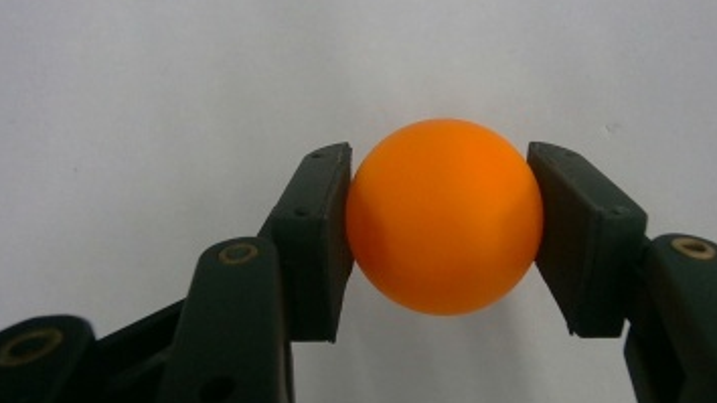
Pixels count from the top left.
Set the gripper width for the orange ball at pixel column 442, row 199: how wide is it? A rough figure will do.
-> 0.04m.
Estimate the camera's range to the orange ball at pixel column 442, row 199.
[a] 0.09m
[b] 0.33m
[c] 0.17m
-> a
